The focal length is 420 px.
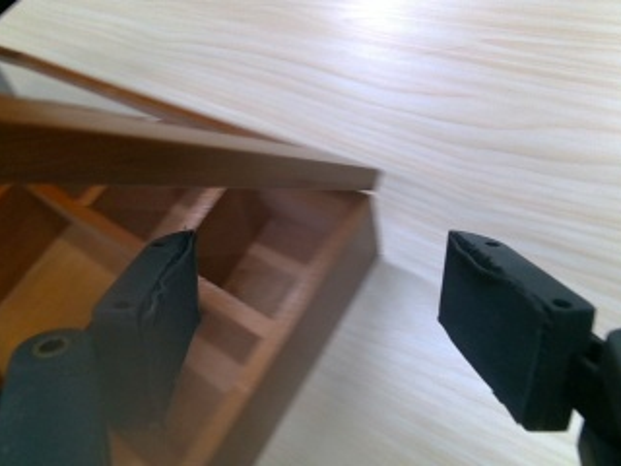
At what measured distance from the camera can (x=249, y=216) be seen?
8.51 inches

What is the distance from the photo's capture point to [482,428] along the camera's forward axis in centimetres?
17.0

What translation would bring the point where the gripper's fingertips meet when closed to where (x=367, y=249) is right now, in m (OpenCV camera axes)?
(0.024, 0.001, 0.080)

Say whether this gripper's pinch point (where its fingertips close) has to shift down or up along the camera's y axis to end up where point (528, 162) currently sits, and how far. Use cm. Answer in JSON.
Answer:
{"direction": "up", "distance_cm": 4.3}

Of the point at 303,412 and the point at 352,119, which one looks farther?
the point at 352,119

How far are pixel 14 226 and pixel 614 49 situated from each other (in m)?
0.36

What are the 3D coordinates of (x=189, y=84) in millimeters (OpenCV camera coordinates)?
(-93, -114, 316)

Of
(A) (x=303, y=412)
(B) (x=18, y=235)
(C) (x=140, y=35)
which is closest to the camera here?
(A) (x=303, y=412)

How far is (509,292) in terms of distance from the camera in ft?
0.26

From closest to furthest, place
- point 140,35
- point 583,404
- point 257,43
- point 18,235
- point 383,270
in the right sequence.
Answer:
point 583,404 → point 383,270 → point 18,235 → point 257,43 → point 140,35

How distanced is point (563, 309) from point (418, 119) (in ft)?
0.65

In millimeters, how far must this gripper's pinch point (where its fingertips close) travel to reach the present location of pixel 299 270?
105

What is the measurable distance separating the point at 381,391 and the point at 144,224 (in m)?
0.16

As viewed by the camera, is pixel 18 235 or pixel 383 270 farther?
pixel 18 235

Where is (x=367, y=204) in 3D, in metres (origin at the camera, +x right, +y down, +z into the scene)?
(0.022, -0.011, 0.170)

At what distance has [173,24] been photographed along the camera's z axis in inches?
14.31

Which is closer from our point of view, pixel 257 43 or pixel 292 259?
pixel 292 259

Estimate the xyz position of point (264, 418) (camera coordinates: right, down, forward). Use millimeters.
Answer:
(-18, 73, 165)

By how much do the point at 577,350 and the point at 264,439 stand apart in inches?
5.46

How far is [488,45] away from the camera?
10.53 inches

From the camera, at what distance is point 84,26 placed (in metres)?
0.40

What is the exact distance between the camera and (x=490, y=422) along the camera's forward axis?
17.1 centimetres

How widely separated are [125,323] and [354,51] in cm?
27.5

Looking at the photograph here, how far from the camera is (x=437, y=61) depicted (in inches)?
10.64

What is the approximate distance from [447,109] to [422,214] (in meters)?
0.07

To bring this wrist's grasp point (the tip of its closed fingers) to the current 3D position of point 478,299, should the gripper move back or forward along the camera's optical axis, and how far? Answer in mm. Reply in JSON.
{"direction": "back", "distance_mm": 23}

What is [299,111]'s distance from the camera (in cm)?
27.5
